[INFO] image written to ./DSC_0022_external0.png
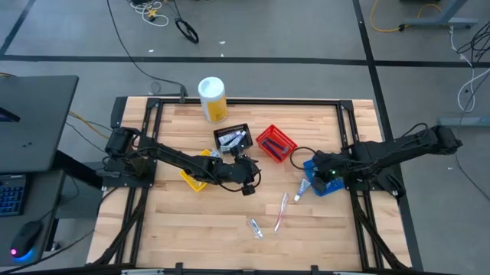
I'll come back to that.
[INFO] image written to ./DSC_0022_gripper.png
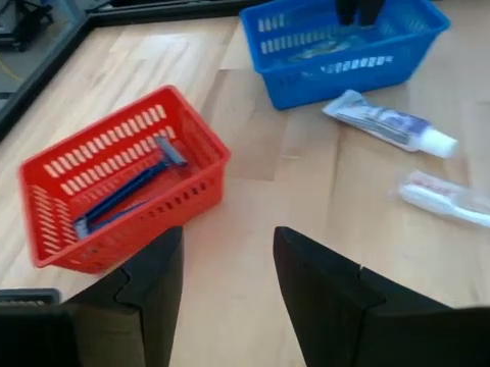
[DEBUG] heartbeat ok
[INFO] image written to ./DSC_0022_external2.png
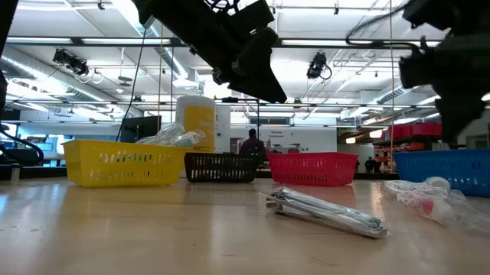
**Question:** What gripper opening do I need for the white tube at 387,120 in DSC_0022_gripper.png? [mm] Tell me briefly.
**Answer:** roughly 24 mm

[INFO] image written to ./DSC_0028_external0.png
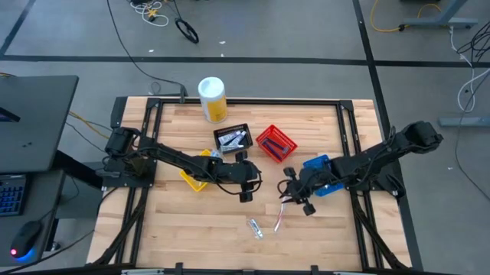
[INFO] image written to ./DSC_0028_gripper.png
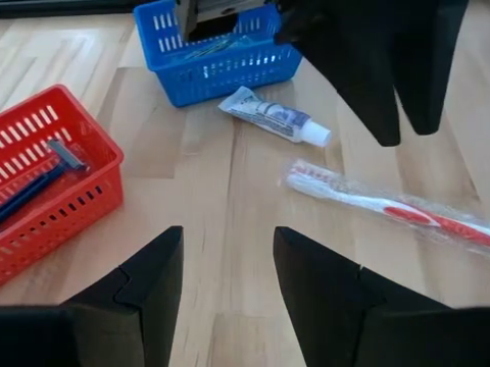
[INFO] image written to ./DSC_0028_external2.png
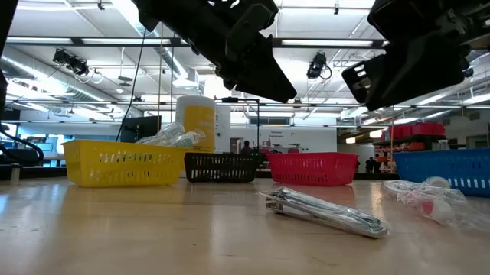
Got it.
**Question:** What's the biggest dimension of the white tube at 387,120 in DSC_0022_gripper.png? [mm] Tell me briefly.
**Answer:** It comes to about 100 mm.

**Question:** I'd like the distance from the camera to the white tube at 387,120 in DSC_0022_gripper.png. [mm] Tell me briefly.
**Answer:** About 260 mm.

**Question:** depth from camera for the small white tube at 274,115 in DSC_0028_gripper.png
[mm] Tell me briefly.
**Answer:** It's 279 mm away.

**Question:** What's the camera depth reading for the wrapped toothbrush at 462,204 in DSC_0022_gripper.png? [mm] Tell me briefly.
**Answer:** 220 mm.

